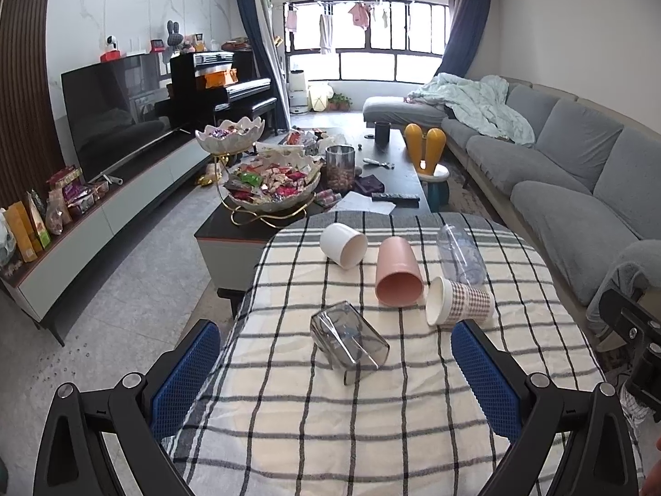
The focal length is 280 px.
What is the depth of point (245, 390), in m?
0.311
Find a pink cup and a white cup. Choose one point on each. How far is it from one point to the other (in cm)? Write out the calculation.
Pink cup: at (398, 278), depth ≈ 42.1 cm
White cup: at (343, 245), depth ≈ 45.9 cm
Gap across the image ≈ 9.7 cm
Depth gap = 45.9 − 42.1 = 3.8 cm
Straight-line distance = √(gap across the image² + depth gap²) = √(9.7² + 3.8²) = 10.4 cm
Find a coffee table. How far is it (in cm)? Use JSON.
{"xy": [243, 224], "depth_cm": 78.8}
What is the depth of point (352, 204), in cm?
85.5
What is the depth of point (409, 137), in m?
1.367
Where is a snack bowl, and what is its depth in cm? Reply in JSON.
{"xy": [273, 187], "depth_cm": 77.0}
